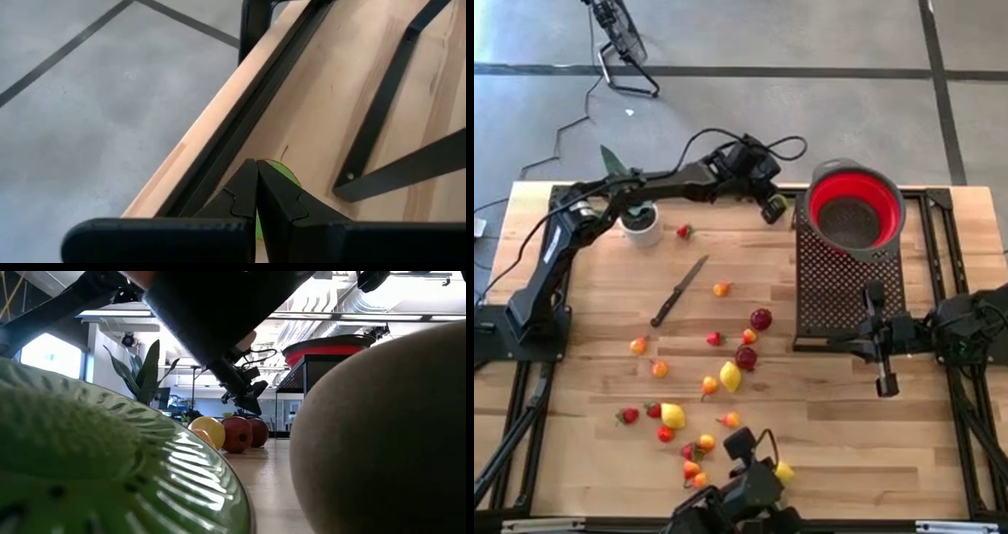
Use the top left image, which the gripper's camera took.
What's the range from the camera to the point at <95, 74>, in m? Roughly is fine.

1.25 m

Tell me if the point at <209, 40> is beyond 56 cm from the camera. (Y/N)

Y

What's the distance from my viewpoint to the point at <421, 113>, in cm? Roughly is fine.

20 cm

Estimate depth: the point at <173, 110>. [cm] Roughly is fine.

116 cm

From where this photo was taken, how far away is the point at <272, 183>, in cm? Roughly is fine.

8 cm

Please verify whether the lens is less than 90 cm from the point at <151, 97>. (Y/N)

N

